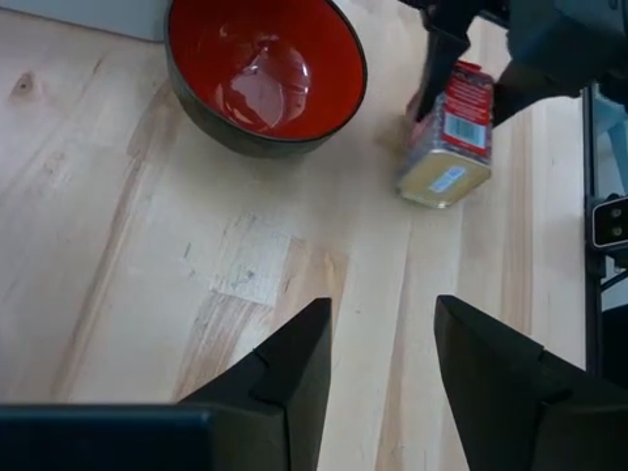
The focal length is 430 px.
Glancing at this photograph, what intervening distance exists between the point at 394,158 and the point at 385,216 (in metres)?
0.049

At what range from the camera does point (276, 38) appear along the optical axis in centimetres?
27.5

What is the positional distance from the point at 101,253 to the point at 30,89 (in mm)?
103

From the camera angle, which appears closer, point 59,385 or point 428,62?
point 59,385

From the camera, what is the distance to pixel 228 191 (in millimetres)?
277

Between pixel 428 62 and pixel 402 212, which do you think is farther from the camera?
pixel 402 212

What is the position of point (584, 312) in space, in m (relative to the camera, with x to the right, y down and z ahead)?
(0.239, 0.068, 0.355)

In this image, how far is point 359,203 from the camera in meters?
0.306

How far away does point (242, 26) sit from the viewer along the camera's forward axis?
26.6 centimetres

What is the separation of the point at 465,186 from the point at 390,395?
5.94 inches

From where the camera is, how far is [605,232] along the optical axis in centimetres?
35.9

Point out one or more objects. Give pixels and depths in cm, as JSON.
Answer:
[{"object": "bowl", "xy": [267, 66], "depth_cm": 27.4}, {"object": "tin", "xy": [450, 131], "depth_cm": 26.5}]

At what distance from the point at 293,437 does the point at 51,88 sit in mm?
271

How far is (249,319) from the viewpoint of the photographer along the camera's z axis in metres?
0.260

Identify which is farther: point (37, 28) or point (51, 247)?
point (37, 28)

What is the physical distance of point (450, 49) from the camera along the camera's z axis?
0.813 feet

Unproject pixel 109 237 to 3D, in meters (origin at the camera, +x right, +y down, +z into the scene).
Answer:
(-0.114, 0.001, 0.247)

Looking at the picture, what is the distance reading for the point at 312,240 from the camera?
0.941 ft
